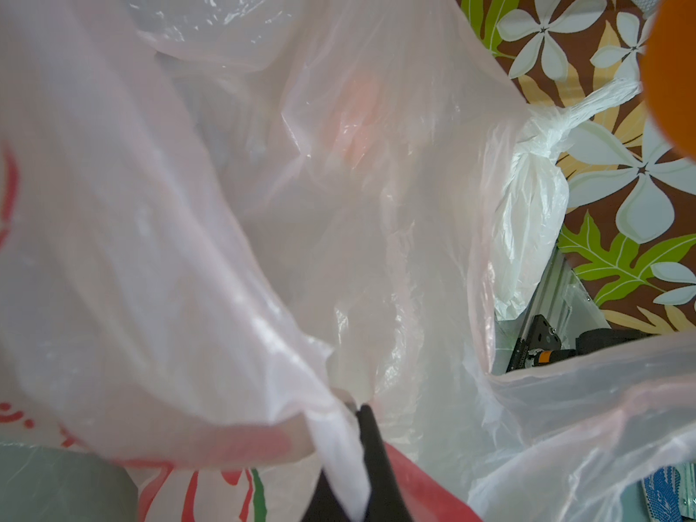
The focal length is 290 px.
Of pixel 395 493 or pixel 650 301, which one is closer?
pixel 395 493

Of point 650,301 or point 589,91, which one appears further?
point 650,301

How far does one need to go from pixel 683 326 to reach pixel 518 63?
57.7 centimetres

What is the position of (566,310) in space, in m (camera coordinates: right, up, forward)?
(0.443, -0.094, 0.584)

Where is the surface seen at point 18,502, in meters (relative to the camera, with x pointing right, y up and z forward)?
(-0.206, -0.142, 0.189)

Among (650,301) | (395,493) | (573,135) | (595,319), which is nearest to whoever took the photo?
(395,493)

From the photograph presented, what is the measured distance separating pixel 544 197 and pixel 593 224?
31.8 cm

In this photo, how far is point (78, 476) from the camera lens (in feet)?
0.669

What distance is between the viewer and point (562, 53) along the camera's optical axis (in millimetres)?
467

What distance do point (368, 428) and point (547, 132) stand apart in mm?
430

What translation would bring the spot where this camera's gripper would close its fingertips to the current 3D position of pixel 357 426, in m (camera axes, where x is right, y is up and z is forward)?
(0.001, 0.006, -0.014)

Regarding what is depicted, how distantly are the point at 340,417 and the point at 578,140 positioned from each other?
0.653 meters

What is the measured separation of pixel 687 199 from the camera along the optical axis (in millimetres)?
463

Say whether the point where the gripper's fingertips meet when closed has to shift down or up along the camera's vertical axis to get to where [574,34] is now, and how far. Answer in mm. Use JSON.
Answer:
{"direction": "up", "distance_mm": 383}

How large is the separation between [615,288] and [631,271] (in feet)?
0.166

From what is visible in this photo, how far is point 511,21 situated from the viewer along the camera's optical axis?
0.487m

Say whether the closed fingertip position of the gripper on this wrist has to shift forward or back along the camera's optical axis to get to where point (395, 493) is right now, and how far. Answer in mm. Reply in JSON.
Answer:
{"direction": "back", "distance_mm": 34}

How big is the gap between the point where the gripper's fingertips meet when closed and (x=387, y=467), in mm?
29

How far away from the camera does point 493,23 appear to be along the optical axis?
1.659 ft

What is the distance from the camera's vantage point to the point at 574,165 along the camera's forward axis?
1.767 ft

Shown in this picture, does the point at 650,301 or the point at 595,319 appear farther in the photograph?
the point at 595,319

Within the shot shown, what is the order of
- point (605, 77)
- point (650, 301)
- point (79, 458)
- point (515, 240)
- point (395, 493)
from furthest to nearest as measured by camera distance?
point (650, 301), point (605, 77), point (515, 240), point (79, 458), point (395, 493)

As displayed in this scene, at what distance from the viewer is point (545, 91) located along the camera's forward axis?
50.8cm

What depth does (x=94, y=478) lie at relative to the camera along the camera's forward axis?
20.7 centimetres

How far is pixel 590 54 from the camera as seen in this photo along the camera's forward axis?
44.8 cm

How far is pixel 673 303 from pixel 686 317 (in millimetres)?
35

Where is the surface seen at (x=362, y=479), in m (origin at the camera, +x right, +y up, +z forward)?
(0.003, -0.044, 0.064)
